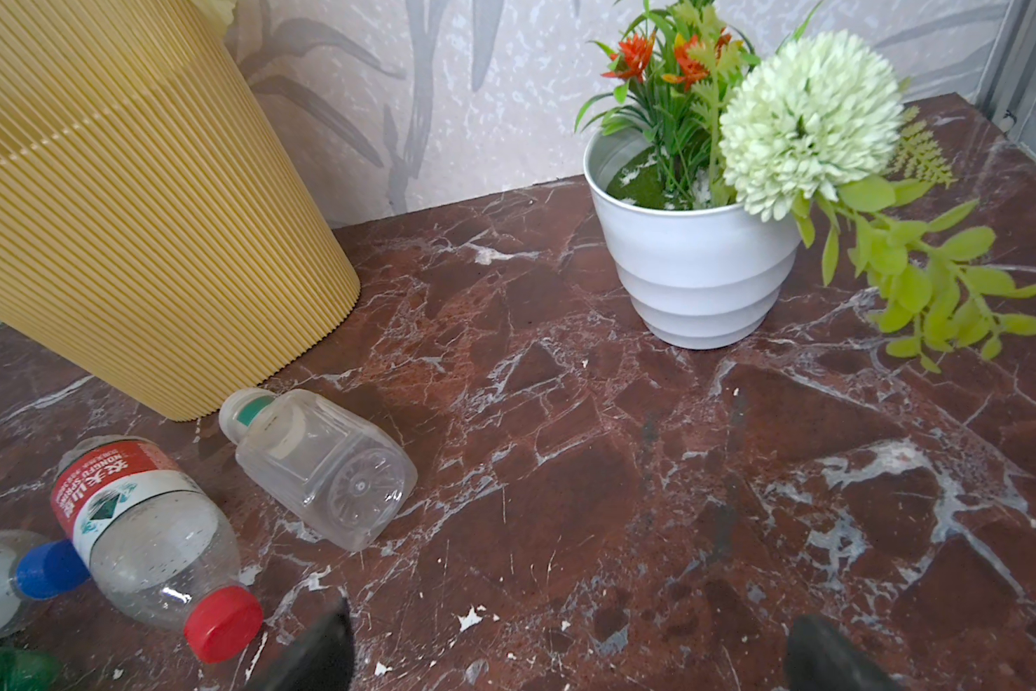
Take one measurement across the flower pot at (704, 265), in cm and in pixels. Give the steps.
Real size ≈ 12.1 cm
Opposite edges: (595, 204), (770, 307)
Size in the image = √((770 − 595)² + (307 − 204)²) = 203 px
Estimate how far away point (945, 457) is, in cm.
24.1
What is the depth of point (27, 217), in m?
0.266
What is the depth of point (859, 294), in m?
0.315
